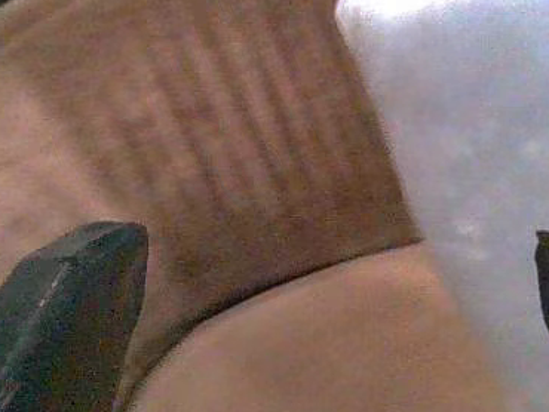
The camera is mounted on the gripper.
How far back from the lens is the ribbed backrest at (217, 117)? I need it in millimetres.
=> 591 millimetres
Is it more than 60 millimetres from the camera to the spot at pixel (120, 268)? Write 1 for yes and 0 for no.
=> 1
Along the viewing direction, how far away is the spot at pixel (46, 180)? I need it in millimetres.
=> 539 millimetres
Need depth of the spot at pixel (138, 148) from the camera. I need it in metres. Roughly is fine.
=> 0.58 metres
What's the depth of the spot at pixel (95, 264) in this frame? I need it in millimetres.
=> 80 millimetres
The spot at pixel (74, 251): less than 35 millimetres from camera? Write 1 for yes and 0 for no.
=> 0
